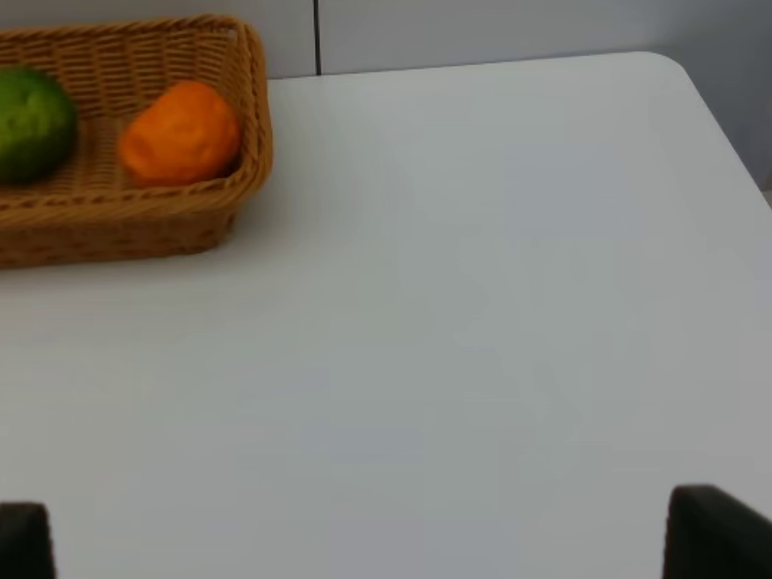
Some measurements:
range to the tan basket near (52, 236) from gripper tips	0.44 meters
